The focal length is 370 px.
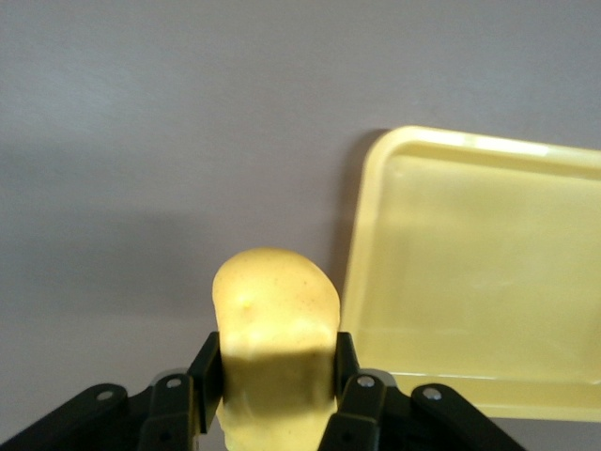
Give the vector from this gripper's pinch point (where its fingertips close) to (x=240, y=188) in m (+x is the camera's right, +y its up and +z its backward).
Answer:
(-0.044, 0.098, -0.152)

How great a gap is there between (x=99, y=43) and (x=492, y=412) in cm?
47.7

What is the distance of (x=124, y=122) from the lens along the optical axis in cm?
29.9

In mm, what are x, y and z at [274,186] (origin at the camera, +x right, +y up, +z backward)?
(-25, 38, -318)

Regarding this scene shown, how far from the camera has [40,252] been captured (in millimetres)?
318

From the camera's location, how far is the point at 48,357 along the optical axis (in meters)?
0.339

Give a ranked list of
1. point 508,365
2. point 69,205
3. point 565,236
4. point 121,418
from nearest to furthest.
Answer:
point 121,418 < point 69,205 < point 565,236 < point 508,365

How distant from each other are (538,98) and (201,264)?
334 millimetres

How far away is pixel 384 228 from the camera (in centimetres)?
33.3

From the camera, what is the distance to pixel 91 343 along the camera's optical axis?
1.110 feet

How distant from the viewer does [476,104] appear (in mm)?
315

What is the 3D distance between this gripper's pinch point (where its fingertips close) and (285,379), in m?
0.036

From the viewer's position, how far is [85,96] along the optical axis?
292mm

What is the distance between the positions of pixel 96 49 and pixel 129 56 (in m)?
0.025

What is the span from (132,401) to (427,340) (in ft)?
1.009

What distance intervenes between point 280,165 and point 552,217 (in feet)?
0.858

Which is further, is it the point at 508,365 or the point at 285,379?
the point at 508,365

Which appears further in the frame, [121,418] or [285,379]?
[285,379]

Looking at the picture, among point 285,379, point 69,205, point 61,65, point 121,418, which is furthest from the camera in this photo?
point 69,205

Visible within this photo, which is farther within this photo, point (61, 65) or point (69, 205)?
point (69, 205)

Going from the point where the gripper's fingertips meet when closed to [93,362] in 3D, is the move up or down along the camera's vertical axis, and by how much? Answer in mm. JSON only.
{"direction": "down", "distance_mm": 64}

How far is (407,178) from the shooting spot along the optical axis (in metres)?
0.325

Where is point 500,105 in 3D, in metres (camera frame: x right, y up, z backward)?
(0.172, 0.109, -0.317)

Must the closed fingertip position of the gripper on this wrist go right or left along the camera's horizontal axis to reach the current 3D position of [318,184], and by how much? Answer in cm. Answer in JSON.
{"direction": "right", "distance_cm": 2.4}

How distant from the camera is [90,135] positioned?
0.982ft

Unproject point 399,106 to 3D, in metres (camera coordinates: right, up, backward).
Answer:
(0.082, 0.105, -0.310)

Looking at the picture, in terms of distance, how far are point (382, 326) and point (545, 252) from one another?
172 mm
